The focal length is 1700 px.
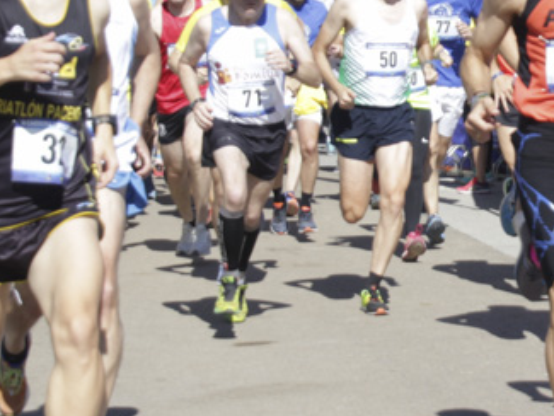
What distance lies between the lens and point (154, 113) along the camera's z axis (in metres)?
13.9

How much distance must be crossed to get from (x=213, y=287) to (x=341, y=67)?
1.75m

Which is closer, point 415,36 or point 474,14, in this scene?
point 415,36

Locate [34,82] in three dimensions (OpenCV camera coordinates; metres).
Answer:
(-0.70, -0.37, 5.05)

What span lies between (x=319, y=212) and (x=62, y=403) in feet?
36.1

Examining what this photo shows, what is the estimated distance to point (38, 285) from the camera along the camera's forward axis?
16.7ft

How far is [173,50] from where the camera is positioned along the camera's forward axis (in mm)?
12251

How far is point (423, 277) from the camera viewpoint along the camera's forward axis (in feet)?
36.6

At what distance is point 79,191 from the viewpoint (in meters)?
5.20

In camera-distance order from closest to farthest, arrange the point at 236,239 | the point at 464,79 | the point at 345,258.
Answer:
the point at 464,79
the point at 236,239
the point at 345,258

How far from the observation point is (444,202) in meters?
16.2

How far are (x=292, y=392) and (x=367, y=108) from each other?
121 inches

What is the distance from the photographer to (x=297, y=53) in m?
9.39

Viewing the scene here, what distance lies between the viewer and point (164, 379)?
26.2 feet

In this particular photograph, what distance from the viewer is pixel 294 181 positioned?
14.6 m

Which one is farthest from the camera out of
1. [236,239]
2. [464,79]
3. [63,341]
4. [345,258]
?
[345,258]

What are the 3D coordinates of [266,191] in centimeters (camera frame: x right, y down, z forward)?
(-6, -9, 982)

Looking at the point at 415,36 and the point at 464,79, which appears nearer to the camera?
the point at 464,79

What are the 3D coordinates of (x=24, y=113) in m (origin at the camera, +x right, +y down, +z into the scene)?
(-0.74, -0.28, 5.14)

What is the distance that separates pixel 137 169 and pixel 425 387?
1608mm

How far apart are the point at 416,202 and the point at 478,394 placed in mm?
8901

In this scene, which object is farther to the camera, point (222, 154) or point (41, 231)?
point (222, 154)

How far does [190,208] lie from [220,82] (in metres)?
3.61
